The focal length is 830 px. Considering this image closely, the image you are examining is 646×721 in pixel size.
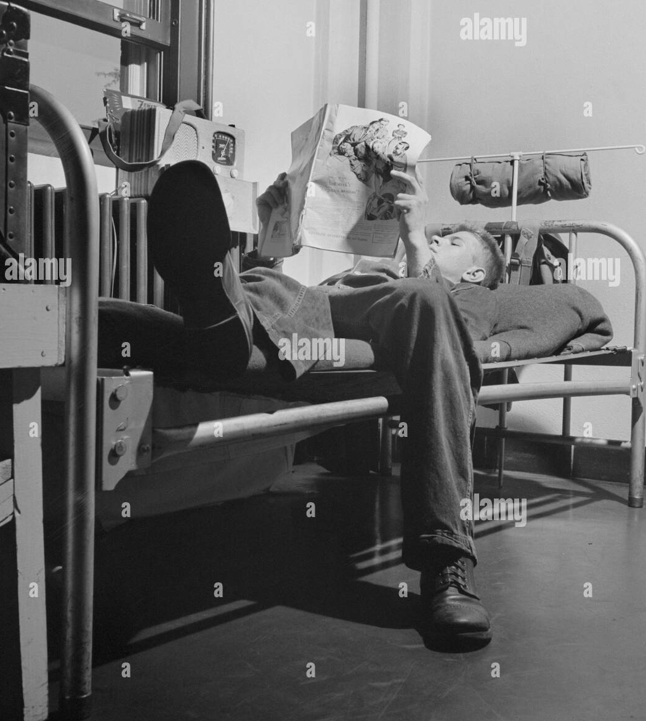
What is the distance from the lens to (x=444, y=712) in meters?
0.99

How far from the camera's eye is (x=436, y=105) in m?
2.91

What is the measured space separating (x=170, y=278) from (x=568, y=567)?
106 cm

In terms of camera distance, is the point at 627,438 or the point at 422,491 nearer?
the point at 422,491

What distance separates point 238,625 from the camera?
1.28 meters

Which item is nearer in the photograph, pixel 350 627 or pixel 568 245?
pixel 350 627

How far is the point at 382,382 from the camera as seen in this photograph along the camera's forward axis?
1.47m

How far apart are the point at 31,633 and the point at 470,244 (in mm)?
1463

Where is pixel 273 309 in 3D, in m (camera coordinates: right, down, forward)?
(-0.07, -0.08, 1.24)

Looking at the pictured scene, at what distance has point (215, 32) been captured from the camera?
2511 millimetres

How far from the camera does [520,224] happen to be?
7.86 feet

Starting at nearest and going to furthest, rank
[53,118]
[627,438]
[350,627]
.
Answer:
1. [53,118]
2. [350,627]
3. [627,438]

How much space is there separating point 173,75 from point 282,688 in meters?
1.91

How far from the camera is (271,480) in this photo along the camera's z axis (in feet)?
7.69

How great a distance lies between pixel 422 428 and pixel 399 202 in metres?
0.52

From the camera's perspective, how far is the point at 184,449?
1.02m

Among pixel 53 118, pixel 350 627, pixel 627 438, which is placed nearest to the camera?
pixel 53 118

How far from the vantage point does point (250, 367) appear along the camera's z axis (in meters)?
1.15

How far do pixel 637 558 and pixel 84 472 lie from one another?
128 cm

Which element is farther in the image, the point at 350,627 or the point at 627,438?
the point at 627,438

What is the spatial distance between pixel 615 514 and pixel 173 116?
1.54m

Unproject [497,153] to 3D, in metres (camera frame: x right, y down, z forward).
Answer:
(0.59, -0.70, 2.80)

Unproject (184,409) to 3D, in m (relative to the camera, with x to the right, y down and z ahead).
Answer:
(-0.28, 0.10, 1.67)
